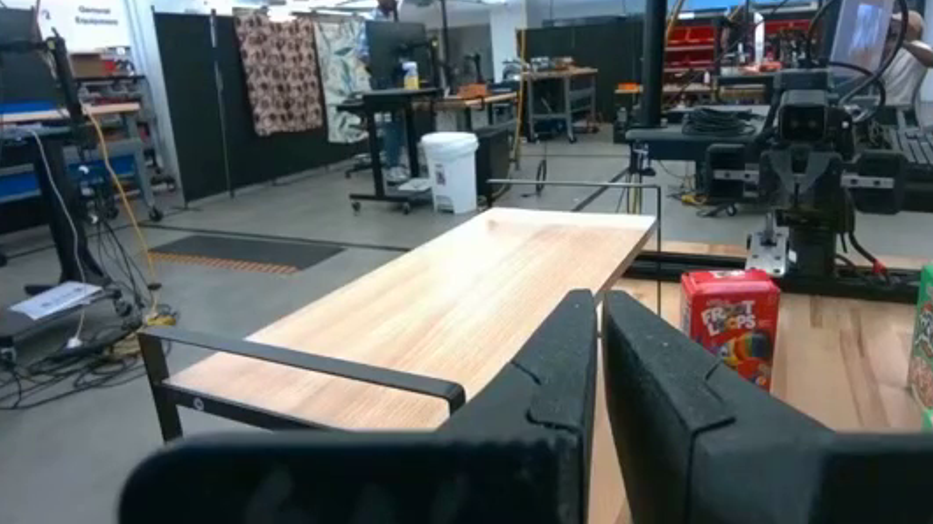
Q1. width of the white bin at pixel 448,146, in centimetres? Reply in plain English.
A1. For the white bin at pixel 448,146, the width is 35.4 cm.

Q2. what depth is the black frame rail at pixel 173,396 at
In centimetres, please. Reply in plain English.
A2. Seen from the camera, the black frame rail at pixel 173,396 lies at a depth of 32.8 cm.

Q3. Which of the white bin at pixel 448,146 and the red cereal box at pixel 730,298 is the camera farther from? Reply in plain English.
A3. Of the pair the white bin at pixel 448,146 and the red cereal box at pixel 730,298, the one farther out is the white bin.

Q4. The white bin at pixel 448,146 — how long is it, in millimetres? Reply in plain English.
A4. The length of the white bin at pixel 448,146 is about 593 mm.

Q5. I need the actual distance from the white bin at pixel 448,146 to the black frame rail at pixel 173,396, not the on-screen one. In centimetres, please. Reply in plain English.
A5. The straight-line distance between the white bin at pixel 448,146 and the black frame rail at pixel 173,396 is 399.9 cm.

